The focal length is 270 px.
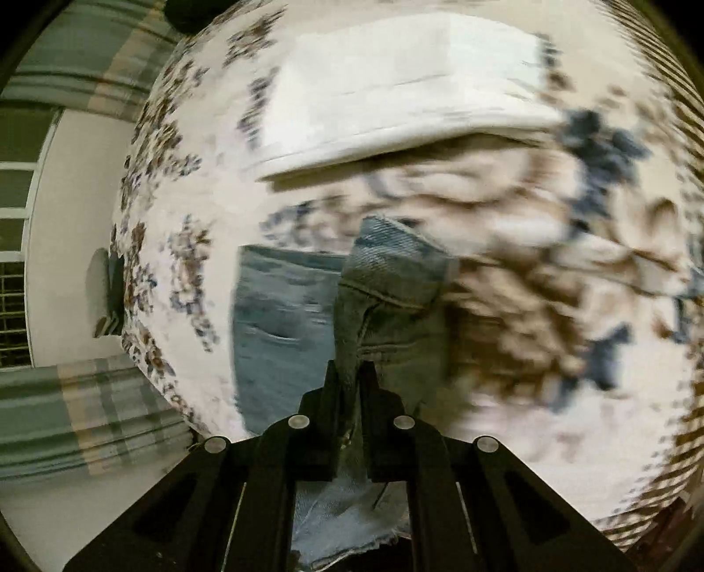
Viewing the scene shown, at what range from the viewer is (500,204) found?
0.600 feet

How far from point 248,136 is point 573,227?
0.432m

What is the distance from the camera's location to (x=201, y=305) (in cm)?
42.4

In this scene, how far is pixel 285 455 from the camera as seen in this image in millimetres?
61

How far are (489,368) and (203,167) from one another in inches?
21.29

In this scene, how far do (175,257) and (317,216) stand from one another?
0.374 m

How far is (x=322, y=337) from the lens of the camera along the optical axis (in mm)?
290

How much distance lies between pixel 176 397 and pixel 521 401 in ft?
2.413

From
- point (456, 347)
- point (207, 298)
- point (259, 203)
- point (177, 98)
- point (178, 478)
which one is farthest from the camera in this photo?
point (177, 98)

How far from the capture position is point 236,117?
36.5 cm

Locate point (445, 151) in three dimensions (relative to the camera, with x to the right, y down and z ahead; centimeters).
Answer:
(8.3, -12.8, 20.0)

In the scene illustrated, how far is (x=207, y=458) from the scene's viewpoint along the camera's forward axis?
2.11 inches

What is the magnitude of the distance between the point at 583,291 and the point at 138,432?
1.797 meters

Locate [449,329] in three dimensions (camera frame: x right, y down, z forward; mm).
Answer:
(83, 26, 215)

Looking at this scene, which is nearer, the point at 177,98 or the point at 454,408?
the point at 454,408

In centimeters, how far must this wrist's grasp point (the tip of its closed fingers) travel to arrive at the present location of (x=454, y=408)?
14.3

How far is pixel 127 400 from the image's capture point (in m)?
1.006

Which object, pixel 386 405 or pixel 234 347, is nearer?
pixel 386 405

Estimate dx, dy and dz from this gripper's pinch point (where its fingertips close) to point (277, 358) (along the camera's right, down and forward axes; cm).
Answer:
(-9.3, 4.1, 20.4)

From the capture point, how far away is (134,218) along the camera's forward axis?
2.085 ft

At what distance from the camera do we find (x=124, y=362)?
1.007m

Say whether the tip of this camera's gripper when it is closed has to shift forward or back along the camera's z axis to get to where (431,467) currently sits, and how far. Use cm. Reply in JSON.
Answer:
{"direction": "back", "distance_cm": 7.5}

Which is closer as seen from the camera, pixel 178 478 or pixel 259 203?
pixel 178 478

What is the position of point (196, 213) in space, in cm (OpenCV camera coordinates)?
(-28.0, -15.4, 42.1)

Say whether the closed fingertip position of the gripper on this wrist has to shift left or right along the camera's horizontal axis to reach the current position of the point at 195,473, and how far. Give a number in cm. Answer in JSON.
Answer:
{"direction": "left", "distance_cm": 3.9}

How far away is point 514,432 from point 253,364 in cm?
33.3

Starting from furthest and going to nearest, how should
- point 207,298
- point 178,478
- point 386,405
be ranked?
point 207,298 → point 386,405 → point 178,478
